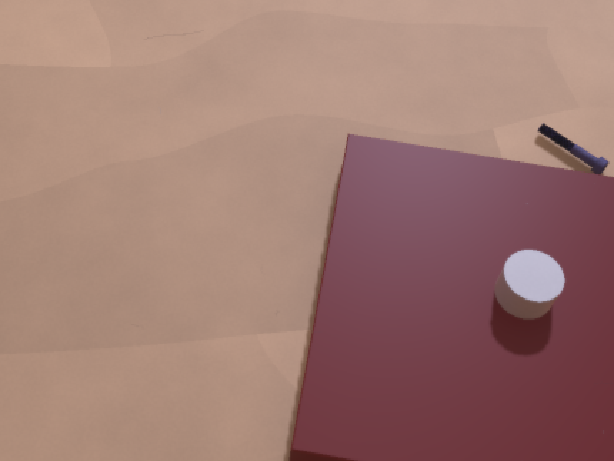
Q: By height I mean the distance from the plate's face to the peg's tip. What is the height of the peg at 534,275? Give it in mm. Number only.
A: 11
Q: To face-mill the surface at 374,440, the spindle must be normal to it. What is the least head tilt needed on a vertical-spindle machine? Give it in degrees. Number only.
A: 0
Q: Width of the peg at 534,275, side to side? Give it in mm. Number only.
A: 18
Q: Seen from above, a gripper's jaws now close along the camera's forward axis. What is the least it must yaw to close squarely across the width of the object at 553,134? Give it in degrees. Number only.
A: 43
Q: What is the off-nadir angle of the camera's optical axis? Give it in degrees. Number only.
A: 35
